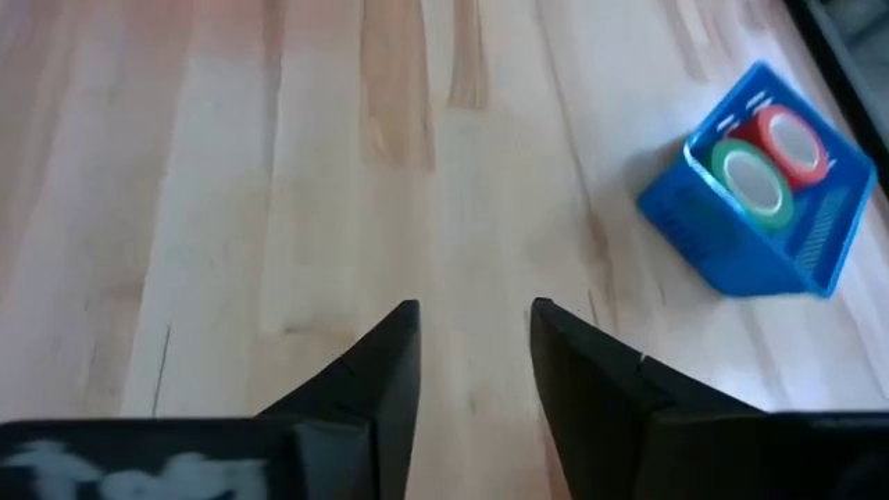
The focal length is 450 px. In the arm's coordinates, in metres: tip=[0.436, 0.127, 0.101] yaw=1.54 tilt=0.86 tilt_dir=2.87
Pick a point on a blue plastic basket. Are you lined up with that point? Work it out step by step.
Blue plastic basket: pixel (752, 263)
Where the gripper would land if lowered straight down: (400, 395)
Error right in the image: about 0.200 m
Error up in the image: about 0.080 m
Image right, in the arm's axes = (cos(yaw), sin(yaw)) = (cos(1.54), sin(1.54)) = (0.031, 1.000)
Image up, in the arm's axes = (-sin(yaw), cos(yaw)) = (-1.000, 0.031)
Move = error right * image right + error up * image up = 0.200 * (0.031, 1.000) + 0.080 * (-1.000, 0.031) = (-0.074, 0.202) m
Target = tip + move = (0.436, 0.127) + (-0.074, 0.202) = (0.362, 0.329) m
Distance to move = sqrt((-0.074)^2 + 0.202^2) = 0.215 m
Lined up (within 0.02 m)? 0.215 >= 0.02, so no
